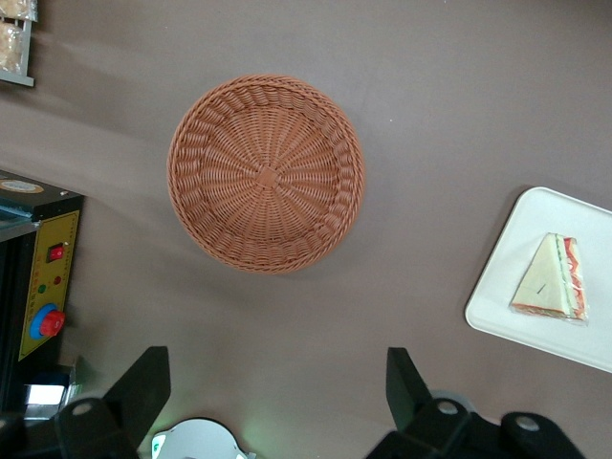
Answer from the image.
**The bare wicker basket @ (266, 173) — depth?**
about 58.7 centimeters

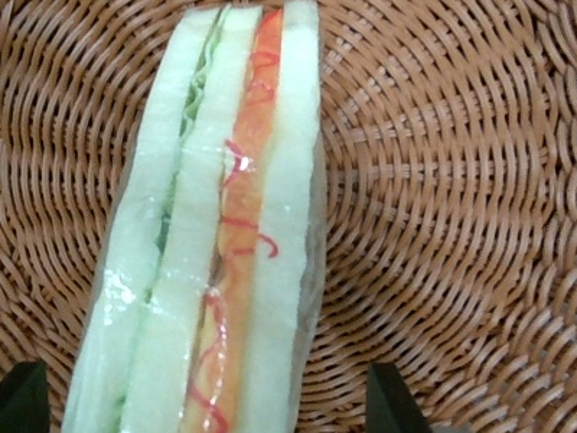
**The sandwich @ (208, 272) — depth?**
about 13.2 centimeters

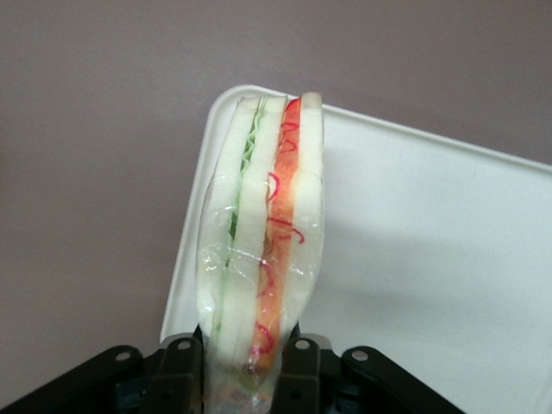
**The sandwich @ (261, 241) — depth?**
about 14.1 centimeters

